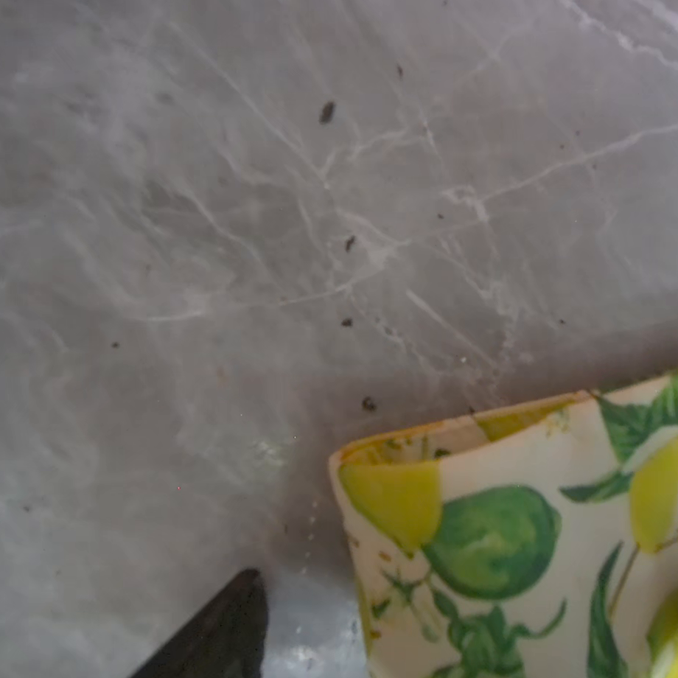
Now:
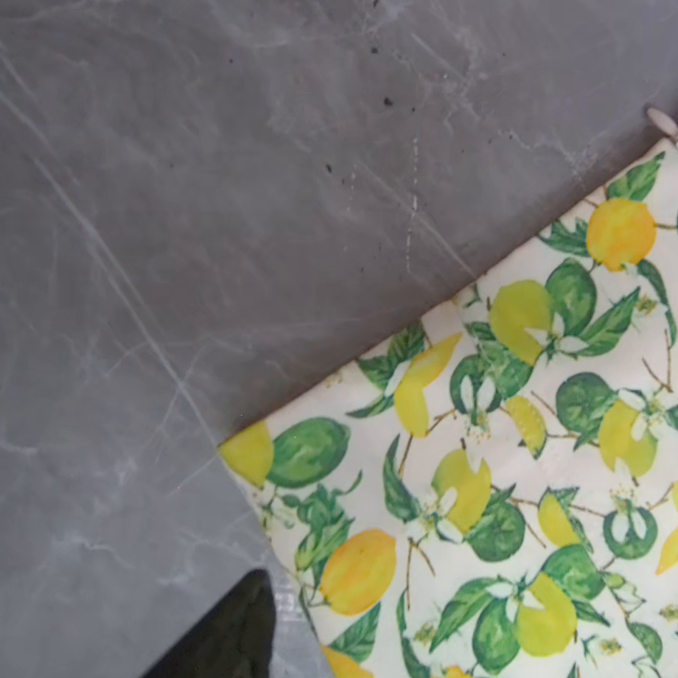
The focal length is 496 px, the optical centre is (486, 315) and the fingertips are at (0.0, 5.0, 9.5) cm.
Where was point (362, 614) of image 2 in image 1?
out of view
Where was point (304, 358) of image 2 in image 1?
out of view
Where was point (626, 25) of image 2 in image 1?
out of view
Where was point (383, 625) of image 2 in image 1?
out of view
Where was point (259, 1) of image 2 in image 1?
[158, 247]
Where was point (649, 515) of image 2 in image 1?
out of view
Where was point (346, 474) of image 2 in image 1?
out of view
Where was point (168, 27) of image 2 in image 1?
[15, 294]
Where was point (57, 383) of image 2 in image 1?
out of view
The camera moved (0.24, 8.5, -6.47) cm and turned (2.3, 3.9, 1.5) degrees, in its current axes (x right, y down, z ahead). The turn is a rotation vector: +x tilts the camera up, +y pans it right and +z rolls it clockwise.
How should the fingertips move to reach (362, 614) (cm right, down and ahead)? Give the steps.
Match in image 1: out of view, so can't triangulate
Depth ~ 16.3 cm
Right of the camera ~ -4.1 cm
Down from the camera ~ 9.2 cm
Offset = (right, down, depth) - fingertips = (-4.1, 9.2, 16.3) - (0.0, 5.0, 9.5) = (-4.1, 4.2, 6.8) cm
Between the fingers? no
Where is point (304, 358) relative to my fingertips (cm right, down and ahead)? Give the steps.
Match in image 1: out of view, so can't triangulate
Depth ~ 16.0 cm
Right of the camera = (x - centre x) * depth / focal length = (304 - 486) * 16.0 / 496 = -5.9 cm
Down from the camera = (y - centre y) * depth / focal length = (358 - 315) * 16.0 / 496 = 1.4 cm
Offset = (right, down, depth) - fingertips = (-5.9, 1.4, 16.0) - (0.0, 5.0, 9.5) = (-5.9, -3.6, 6.5) cm
Between the fingers? no
